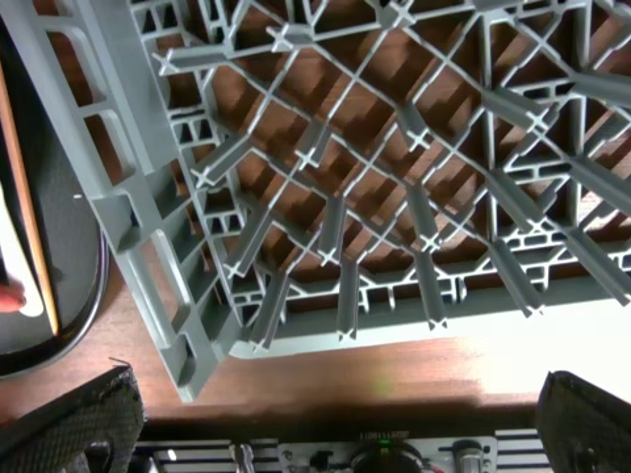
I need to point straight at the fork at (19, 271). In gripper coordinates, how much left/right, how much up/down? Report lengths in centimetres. left 26.5, down 9.9
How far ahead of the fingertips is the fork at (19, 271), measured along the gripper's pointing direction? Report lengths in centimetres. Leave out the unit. 22.9
